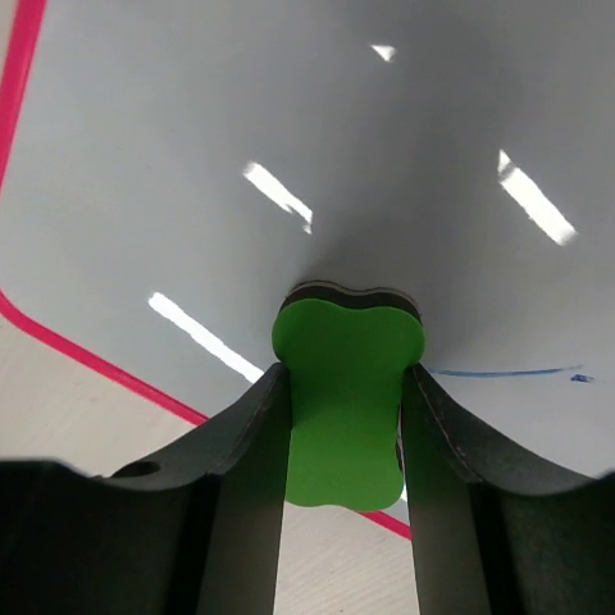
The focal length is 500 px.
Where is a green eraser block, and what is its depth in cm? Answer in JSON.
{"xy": [346, 345], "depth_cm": 13.6}
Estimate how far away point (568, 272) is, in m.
0.137
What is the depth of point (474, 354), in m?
0.154
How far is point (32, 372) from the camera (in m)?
0.183
